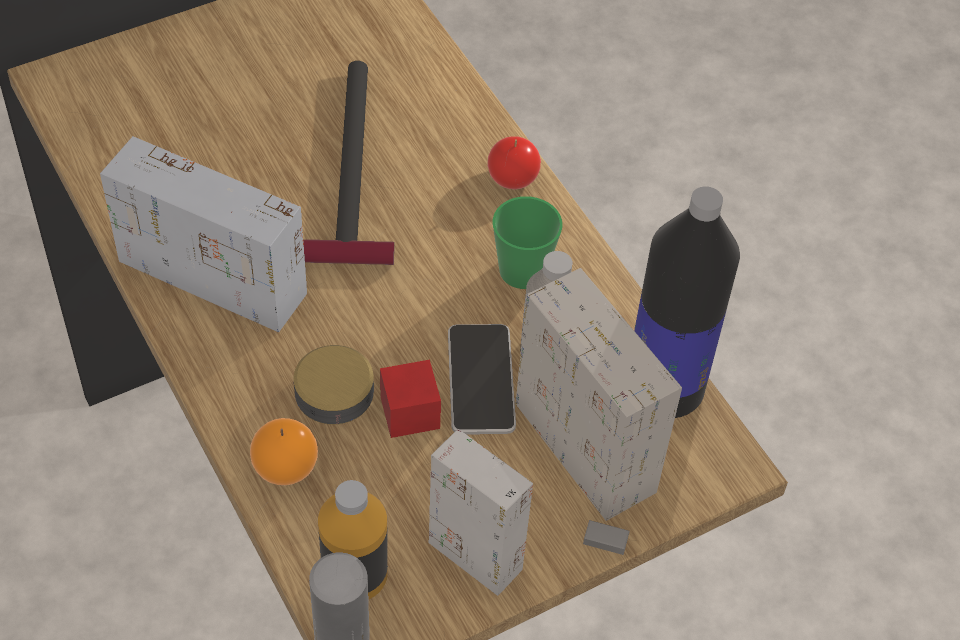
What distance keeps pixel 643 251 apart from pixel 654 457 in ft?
4.15

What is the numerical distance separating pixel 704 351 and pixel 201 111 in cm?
72.1

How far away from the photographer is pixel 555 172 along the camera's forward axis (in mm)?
2992

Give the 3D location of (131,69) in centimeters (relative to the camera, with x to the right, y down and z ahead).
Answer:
(-43.5, -31.3, 206.5)

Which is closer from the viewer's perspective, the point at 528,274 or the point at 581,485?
the point at 581,485

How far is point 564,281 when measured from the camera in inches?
64.59

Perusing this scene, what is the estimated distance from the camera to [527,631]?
8.022ft

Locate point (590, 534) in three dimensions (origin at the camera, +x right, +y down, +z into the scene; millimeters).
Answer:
(112, 218, 1678)

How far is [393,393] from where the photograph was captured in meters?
1.72

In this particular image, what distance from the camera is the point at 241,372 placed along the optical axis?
179.7cm

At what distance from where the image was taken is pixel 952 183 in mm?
3013

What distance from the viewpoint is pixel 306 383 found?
175.0 cm

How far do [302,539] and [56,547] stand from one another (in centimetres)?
94.8

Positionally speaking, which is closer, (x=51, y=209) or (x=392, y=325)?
(x=392, y=325)

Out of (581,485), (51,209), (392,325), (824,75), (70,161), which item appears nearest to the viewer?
(581,485)

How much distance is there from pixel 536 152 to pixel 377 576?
579 millimetres

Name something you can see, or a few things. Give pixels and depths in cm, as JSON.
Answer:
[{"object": "phone", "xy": [481, 379], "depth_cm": 179.4}, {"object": "box", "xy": [478, 511], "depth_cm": 155.4}]

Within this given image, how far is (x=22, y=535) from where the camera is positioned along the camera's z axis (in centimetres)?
250.8
